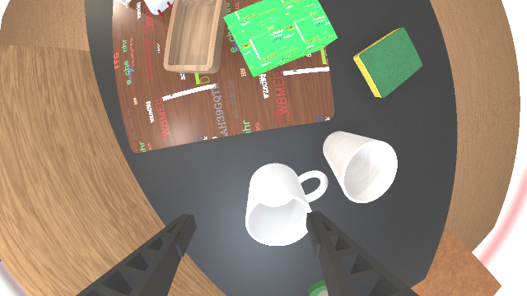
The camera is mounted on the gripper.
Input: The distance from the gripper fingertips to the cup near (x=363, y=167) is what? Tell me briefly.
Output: The gap is 21.6 centimeters.
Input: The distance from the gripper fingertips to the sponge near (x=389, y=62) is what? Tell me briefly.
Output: The gap is 28.7 centimeters.
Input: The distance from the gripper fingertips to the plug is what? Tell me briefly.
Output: The gap is 31.0 centimeters.
